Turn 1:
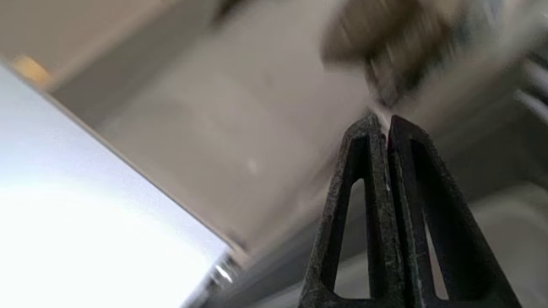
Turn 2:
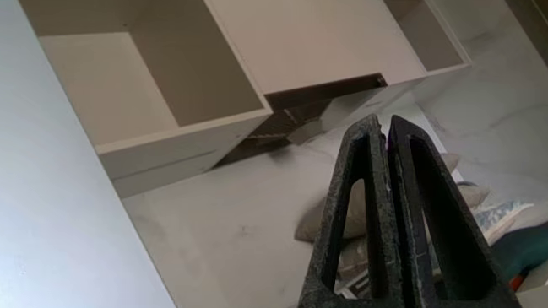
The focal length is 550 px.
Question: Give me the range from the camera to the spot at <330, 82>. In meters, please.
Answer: It's about 1.67 meters away.

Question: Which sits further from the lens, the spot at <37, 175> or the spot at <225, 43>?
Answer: The spot at <225, 43> is the more distant one.

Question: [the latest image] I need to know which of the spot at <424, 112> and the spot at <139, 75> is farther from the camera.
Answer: I think the spot at <424, 112>.

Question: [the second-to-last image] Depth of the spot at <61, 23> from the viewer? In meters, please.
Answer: Depth: 1.40 meters.

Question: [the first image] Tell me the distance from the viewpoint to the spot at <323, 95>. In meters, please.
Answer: 1.55 meters from the camera.

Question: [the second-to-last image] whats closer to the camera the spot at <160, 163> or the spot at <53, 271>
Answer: The spot at <53, 271> is closer.

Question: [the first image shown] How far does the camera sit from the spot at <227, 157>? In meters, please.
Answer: The camera is 1.39 meters from the spot at <227, 157>.

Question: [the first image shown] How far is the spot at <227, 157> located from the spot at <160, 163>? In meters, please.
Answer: Somewhere around 0.16 meters.

